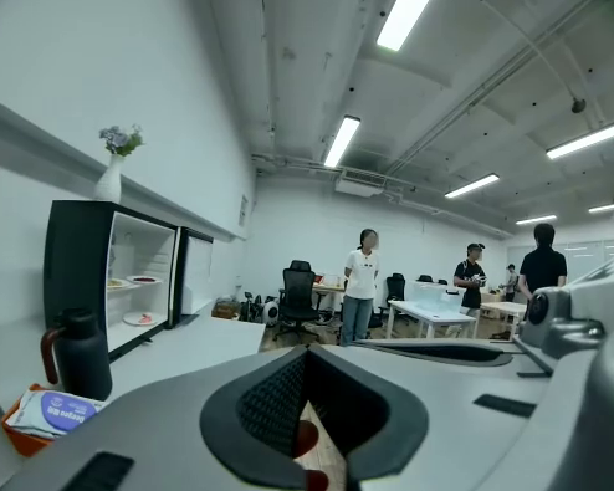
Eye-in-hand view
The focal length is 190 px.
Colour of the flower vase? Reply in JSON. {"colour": "white"}
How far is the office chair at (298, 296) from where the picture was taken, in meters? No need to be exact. 2.8
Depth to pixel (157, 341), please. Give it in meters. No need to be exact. 0.6
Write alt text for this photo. Wide-angle view past a gripper of a workspace with a small open fridge, desks and several people standing.
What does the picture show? A gripper's-eye view of a large white room with a counter, an open mini fridge holding plates of food, office furniture and a few people in the background.
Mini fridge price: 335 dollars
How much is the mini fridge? 335 dollars
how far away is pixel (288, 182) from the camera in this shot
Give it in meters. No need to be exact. 4.3
